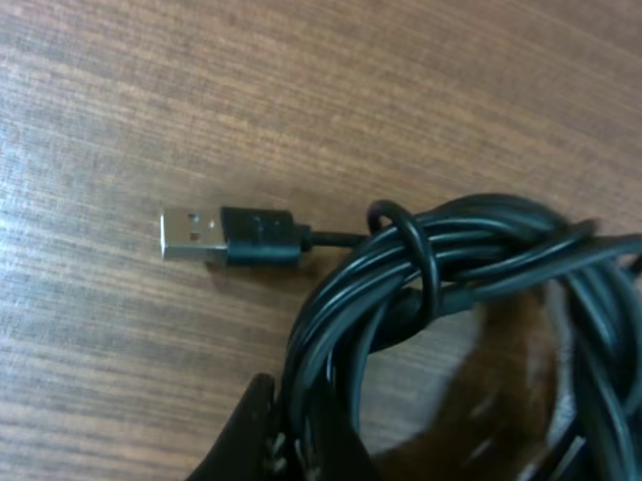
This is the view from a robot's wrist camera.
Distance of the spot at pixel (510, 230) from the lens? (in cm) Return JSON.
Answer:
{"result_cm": 10.7}
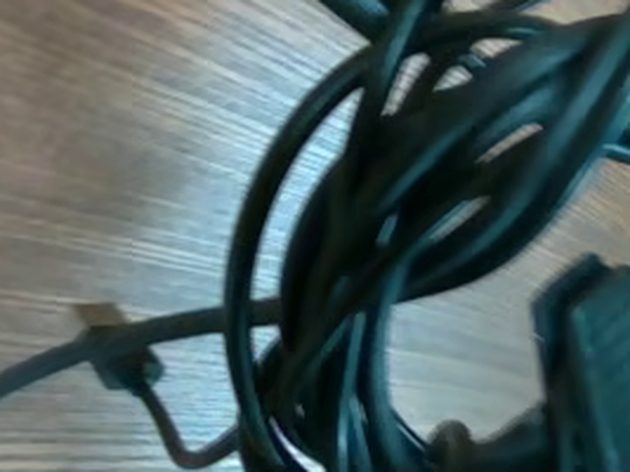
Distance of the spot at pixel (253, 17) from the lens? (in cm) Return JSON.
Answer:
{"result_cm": 22.8}
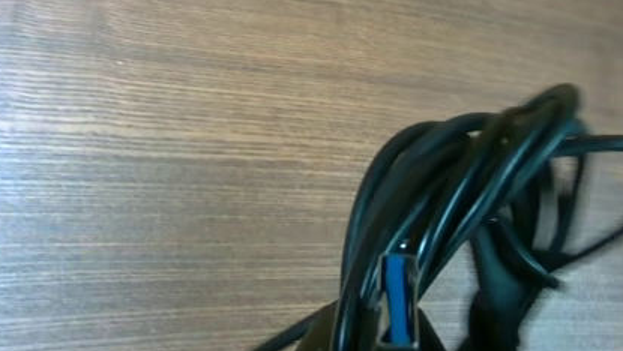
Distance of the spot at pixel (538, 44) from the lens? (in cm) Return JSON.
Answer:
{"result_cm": 33.1}
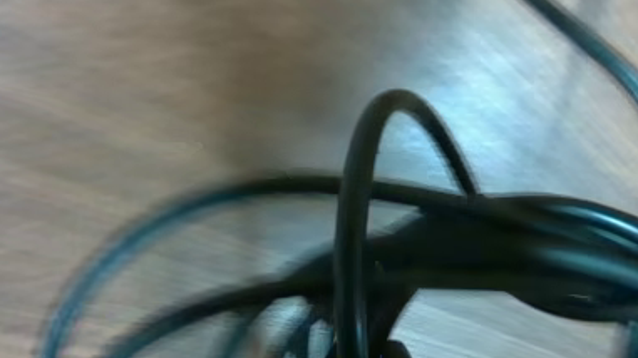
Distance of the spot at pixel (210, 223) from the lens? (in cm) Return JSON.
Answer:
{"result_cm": 14.8}
